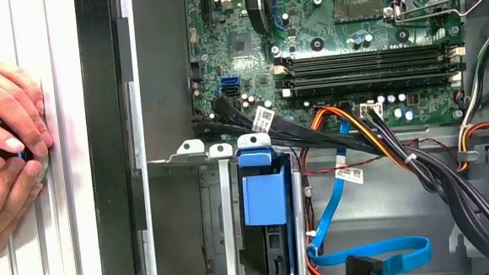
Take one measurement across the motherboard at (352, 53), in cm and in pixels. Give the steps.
Real span ~ 23.9 cm
Edges: (190, 53), (463, 53)
Apparent span = 463 - 190 = 273 px
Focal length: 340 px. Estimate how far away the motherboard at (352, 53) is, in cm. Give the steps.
Depth = focal length * real span / apparent span = 340 * 23.9 / 273 = 29.8 cm
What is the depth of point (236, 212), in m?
0.189
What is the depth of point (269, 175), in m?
0.174
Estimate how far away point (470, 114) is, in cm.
28.1
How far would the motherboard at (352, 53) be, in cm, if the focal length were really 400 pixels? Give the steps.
Depth = focal length * real span / apparent span = 400 * 23.9 / 273 = 35.0 cm
